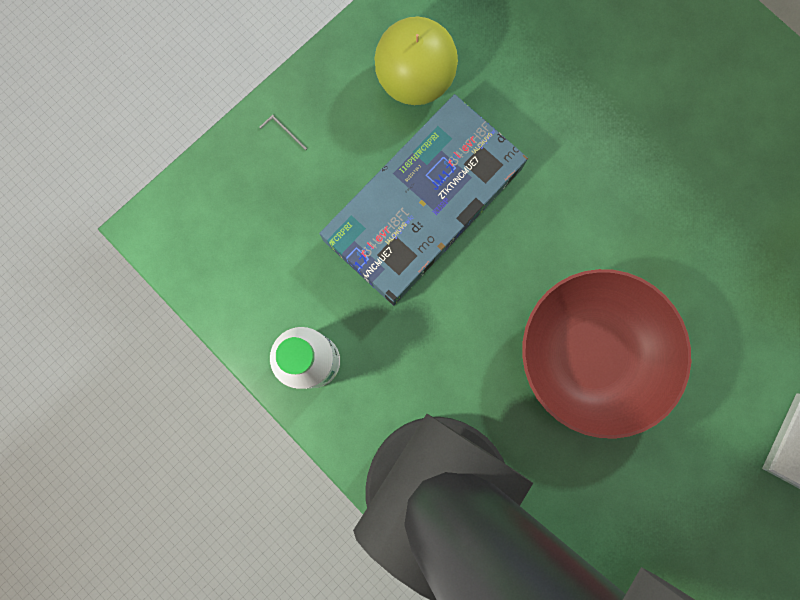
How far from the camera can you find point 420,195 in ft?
1.99

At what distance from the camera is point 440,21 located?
0.67 metres

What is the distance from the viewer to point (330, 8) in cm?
150.5

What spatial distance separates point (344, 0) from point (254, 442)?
1.05m

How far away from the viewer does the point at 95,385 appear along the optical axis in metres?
1.39

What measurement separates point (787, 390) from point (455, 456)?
371 mm

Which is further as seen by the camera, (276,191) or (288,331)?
(276,191)

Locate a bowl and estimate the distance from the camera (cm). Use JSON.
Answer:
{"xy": [606, 353], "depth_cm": 61.9}

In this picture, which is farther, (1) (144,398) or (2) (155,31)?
(2) (155,31)

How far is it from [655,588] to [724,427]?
480mm

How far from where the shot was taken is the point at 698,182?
64.6 centimetres

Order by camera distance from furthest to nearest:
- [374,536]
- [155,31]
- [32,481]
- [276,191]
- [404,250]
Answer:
[155,31]
[32,481]
[276,191]
[404,250]
[374,536]

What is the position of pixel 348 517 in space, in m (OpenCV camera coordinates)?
(-0.110, 0.464, 1.348)

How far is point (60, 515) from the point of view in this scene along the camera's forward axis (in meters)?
1.35

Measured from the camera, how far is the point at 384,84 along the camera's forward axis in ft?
2.02

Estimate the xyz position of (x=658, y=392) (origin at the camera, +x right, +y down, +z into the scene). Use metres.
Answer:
(0.242, 0.087, 0.592)

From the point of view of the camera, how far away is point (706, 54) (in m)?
0.67

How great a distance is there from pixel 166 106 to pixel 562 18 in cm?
108.6
